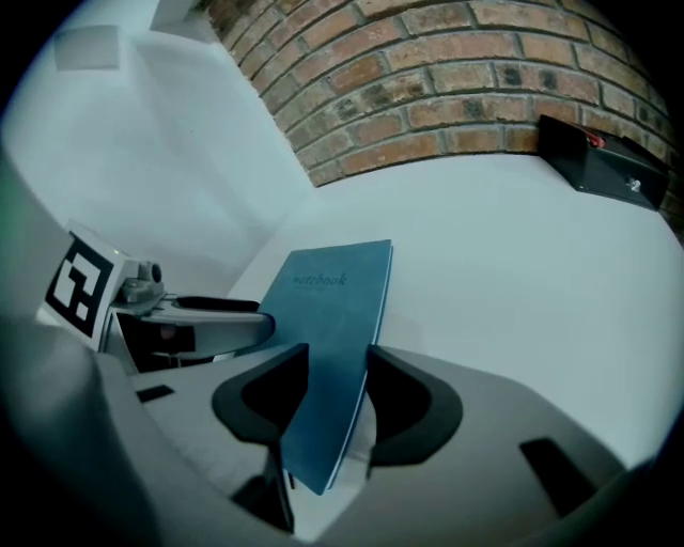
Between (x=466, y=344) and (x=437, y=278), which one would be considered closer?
(x=466, y=344)

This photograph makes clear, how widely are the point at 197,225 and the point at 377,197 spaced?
0.334 m

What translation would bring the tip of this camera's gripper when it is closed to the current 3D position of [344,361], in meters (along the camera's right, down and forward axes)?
(0.010, 0.021, 0.013)

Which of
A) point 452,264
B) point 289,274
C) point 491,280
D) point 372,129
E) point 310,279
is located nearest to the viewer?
point 491,280

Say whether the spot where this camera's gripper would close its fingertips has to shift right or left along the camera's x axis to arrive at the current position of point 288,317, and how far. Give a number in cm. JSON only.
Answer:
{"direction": "left", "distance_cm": 4.7}

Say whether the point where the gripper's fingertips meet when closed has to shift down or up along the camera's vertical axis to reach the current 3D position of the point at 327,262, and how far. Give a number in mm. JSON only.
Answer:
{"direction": "up", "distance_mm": 61}

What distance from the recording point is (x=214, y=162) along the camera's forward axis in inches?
9.45

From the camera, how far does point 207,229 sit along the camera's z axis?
0.257 m

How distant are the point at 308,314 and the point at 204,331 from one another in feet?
0.291

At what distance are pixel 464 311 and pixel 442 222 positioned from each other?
4.08 inches

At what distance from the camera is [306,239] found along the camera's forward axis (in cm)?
26.1

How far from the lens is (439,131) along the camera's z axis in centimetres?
22.4

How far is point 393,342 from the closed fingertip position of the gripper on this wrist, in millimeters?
45

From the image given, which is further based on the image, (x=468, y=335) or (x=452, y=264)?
(x=452, y=264)

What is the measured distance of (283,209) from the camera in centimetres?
38.8

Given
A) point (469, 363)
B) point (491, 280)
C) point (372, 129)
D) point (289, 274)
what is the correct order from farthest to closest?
1. point (372, 129)
2. point (289, 274)
3. point (491, 280)
4. point (469, 363)

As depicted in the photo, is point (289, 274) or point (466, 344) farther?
point (289, 274)

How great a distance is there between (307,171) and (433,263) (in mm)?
431

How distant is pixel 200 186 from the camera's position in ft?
0.758

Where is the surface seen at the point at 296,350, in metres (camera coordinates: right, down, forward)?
(-0.030, 0.056, 0.101)

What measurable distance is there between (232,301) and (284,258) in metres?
0.108

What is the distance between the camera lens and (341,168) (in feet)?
1.224

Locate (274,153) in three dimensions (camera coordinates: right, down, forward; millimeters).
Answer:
(-169, -293, 339)

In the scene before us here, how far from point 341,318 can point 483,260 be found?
0.439 feet

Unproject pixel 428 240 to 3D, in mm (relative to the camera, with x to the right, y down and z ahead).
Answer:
(88, -29, 151)

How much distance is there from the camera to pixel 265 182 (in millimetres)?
337

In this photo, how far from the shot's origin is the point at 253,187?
0.318 metres
